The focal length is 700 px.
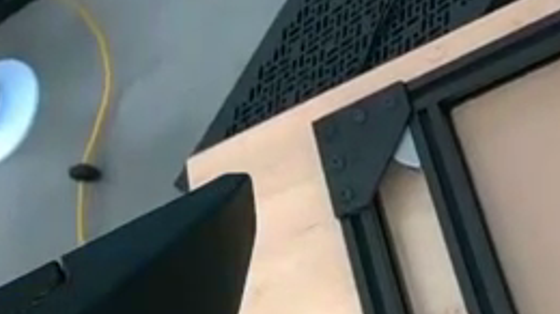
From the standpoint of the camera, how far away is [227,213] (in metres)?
0.099

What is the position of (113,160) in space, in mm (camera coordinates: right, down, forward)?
(-319, 1, 1490)

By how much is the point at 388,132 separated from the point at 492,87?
64 millimetres

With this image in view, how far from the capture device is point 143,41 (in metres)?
1.539

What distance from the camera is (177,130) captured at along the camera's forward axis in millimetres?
1409

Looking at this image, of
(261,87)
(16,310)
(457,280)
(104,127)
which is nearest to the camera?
(16,310)

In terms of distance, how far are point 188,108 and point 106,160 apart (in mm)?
212

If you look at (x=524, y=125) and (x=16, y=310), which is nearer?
(x=16, y=310)

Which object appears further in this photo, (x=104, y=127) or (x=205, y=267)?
(x=104, y=127)

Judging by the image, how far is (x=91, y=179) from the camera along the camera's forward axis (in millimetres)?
1511

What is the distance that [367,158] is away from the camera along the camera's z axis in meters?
0.395

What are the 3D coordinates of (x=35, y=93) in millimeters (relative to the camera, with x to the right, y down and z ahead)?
(-525, -147, 1676)

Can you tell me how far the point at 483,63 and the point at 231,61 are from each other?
1.041m

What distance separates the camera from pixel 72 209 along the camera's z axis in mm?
1514

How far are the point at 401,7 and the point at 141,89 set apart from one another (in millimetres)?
900

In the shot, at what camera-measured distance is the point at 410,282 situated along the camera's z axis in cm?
38.2

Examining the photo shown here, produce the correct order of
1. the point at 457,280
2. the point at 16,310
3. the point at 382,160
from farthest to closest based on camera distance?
the point at 382,160
the point at 457,280
the point at 16,310

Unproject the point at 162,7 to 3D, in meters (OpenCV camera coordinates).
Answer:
(-0.240, -0.319, 1.532)

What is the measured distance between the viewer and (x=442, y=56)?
39.7 cm

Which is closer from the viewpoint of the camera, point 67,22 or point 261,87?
point 261,87

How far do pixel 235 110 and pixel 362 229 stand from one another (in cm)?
41.9

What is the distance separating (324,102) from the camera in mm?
446

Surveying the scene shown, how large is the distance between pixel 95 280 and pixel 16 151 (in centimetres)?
167.2
